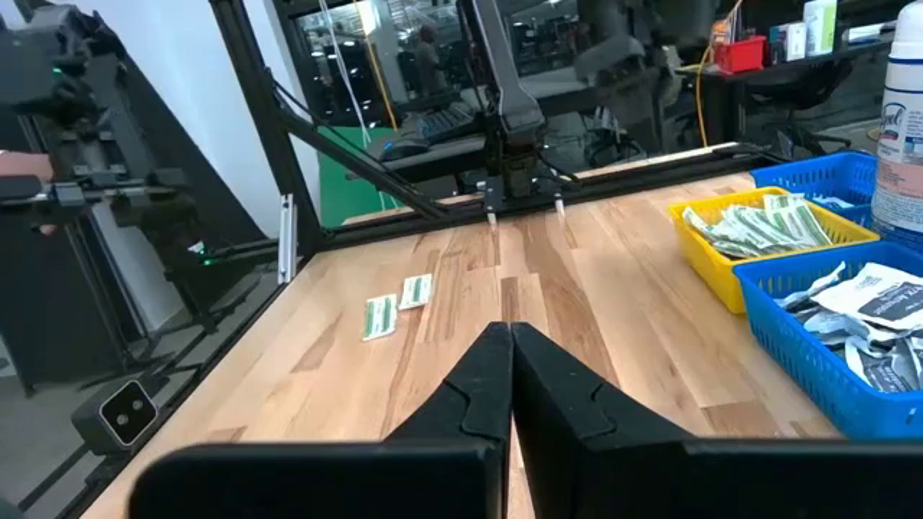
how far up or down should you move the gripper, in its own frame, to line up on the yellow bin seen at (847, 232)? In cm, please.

down 5.4 cm

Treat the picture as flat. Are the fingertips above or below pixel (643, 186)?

below

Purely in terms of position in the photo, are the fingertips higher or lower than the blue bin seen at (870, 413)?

higher

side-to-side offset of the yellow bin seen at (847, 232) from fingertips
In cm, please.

right 29.1 cm

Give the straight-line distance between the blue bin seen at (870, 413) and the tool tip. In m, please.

roughly 0.231 m

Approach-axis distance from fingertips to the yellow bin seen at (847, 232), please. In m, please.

roughly 0.260 m

